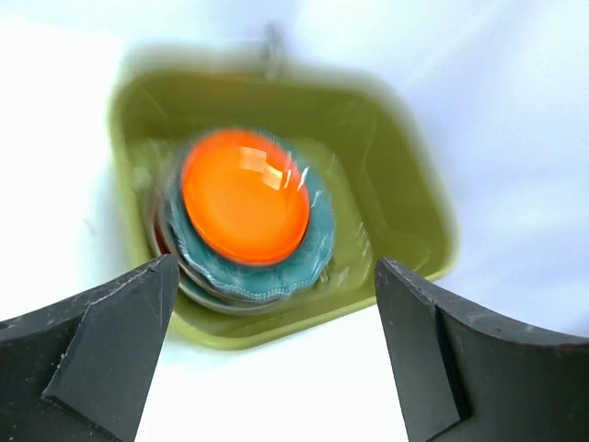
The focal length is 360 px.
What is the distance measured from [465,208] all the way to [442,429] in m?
0.523

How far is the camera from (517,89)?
45.4cm

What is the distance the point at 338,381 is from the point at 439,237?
0.242 metres

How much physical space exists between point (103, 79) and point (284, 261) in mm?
364

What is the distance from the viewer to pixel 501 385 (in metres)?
0.061

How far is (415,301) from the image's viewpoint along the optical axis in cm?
10.2

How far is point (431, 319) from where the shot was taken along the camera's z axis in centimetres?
9.1

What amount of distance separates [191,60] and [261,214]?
0.596 ft

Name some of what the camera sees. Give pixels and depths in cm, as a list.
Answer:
- teal scalloped plate [317, 241]: 46.9 cm
- orange plate [244, 194]: 43.1 cm

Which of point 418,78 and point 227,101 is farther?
point 418,78

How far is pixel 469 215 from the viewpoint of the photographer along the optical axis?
0.546m

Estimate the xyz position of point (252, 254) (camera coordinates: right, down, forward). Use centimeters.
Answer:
(-3.9, 3.4, 40.6)

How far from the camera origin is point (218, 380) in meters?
0.425

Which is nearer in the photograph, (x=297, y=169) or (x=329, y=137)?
(x=297, y=169)

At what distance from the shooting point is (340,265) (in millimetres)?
565

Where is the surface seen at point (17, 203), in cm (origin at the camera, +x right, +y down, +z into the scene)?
(-29.8, -2.3, 39.5)

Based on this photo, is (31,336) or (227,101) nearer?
(31,336)

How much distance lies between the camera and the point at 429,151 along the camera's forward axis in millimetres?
565
